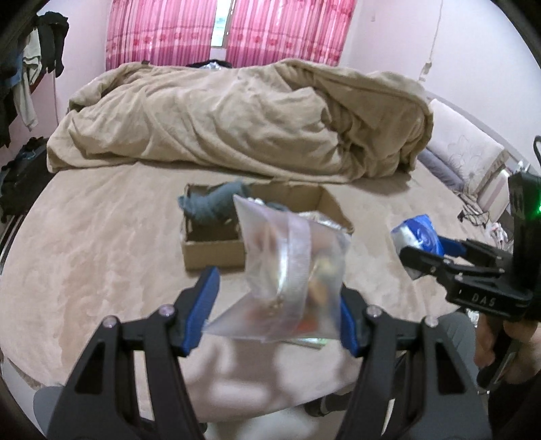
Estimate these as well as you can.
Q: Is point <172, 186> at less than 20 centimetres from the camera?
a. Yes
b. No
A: b. No
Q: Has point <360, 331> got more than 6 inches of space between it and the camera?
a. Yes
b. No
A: b. No
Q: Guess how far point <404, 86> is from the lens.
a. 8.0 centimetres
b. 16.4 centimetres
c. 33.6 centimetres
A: c. 33.6 centimetres
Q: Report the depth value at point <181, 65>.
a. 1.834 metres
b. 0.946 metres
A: a. 1.834 metres
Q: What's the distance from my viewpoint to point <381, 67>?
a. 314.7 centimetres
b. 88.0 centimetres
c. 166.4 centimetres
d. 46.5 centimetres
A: c. 166.4 centimetres
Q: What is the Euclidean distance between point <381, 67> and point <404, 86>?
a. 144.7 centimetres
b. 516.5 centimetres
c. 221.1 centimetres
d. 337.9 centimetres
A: c. 221.1 centimetres
